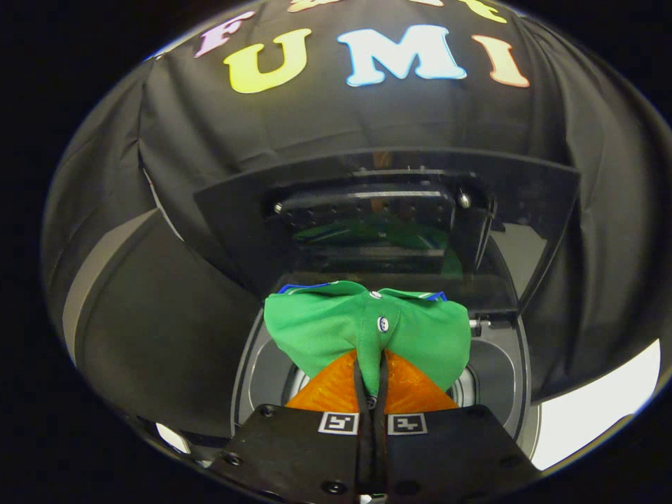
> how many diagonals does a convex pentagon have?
A convex pentagon has five diagonals.
> Give the range difference of the lid at (386, 209) relative to the point at (346, 406). Use a full sentence.
The depth offset of the lid at (386, 209) relative to the point at (346, 406) is 8.7 centimetres.
> Which of the green garment at (323, 329) or the point at (256, 237) is the shorter distance from the camera? Use a full sentence.
In the depth comparison of the green garment at (323, 329) and the point at (256, 237), the closer one is the green garment at (323, 329).
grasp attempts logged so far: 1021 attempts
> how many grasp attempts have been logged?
1021 attempts
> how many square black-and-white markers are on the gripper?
There are two markers on the gripper.
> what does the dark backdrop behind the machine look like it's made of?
It looks like black fabric.
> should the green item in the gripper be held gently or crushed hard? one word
Gently
